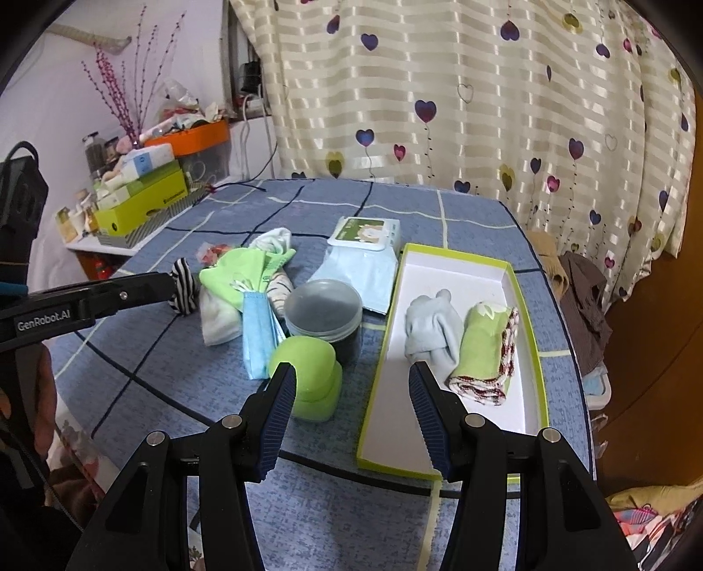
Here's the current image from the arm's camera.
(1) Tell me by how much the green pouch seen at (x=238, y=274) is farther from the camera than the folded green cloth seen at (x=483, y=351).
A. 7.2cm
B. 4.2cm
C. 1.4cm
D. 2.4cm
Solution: A
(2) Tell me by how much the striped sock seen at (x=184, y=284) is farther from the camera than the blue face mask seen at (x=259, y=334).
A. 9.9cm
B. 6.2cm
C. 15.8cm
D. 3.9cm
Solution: B
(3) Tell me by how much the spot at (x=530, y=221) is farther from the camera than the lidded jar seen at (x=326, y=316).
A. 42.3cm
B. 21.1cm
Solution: A
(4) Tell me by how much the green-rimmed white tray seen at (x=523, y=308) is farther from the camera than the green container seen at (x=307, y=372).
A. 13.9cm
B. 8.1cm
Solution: B
